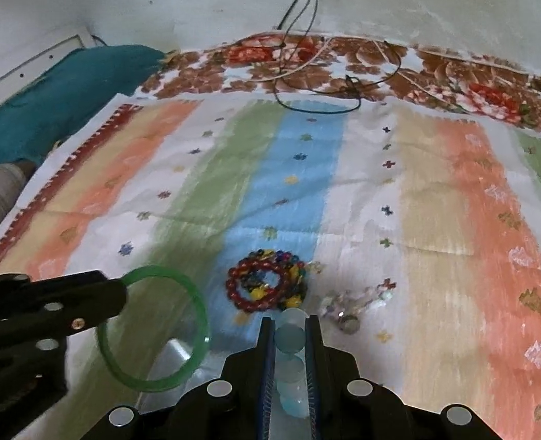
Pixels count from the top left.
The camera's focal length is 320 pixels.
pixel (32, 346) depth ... 0.07 m.
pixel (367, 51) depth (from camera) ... 0.77 m.
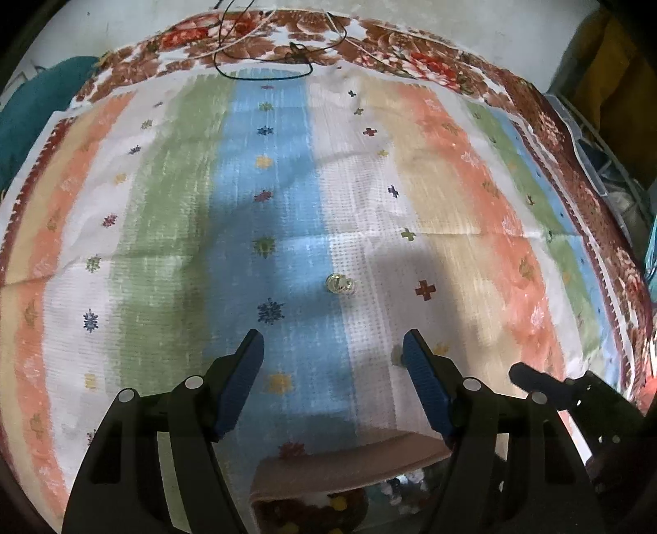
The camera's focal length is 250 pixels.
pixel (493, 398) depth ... 0.06 m.
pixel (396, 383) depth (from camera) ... 0.19 m.
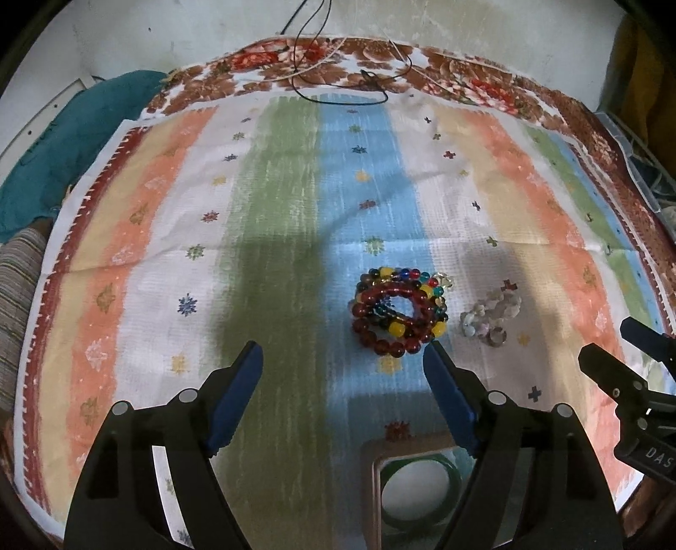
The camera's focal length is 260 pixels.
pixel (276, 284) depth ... 0.24 m.
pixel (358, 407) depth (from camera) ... 0.19 m.
